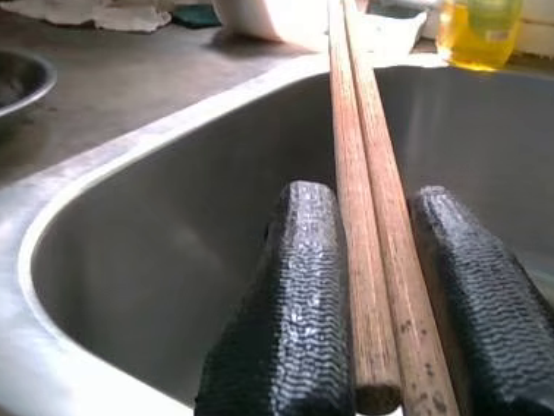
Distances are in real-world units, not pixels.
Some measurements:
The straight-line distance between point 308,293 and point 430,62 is 491 mm.
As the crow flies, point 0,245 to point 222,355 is 203 mm.
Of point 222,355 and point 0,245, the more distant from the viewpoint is point 0,245.
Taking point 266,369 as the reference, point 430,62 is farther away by 458 mm.
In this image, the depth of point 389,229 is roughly 93 mm.
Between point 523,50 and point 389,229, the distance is 523 mm.
